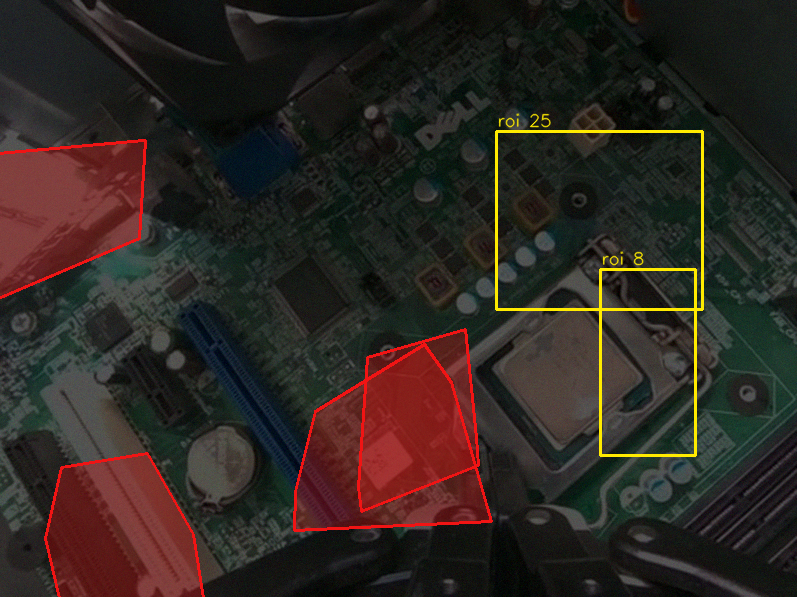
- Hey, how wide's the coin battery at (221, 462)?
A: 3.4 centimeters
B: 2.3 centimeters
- B
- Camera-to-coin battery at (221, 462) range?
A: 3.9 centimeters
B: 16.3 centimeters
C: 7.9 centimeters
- B
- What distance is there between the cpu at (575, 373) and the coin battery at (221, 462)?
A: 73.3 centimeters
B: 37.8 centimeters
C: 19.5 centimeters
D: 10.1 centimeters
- D
